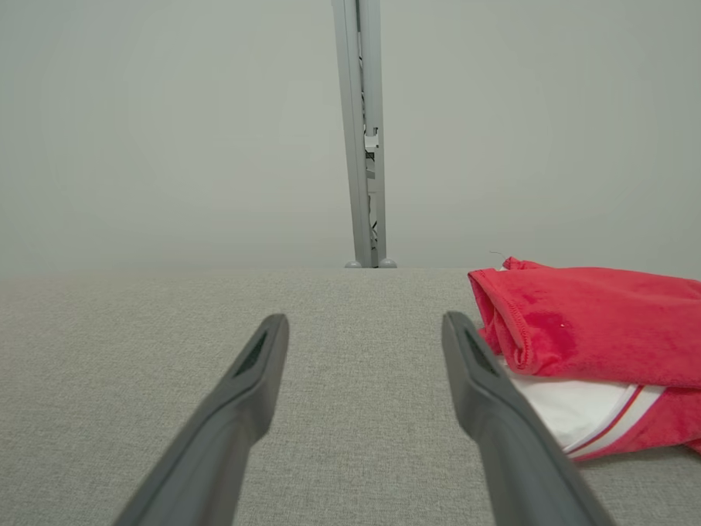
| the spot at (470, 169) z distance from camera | 28 inches |
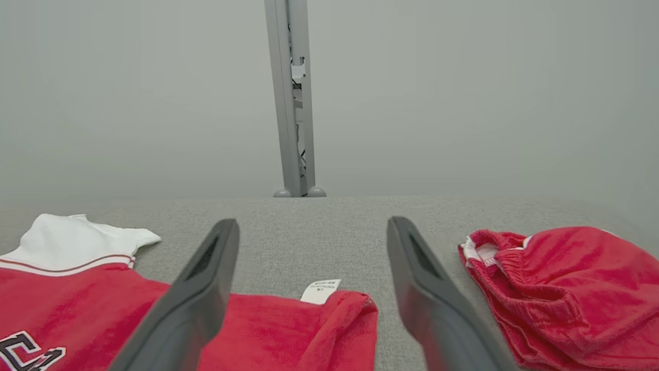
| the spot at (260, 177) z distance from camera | 31 inches |
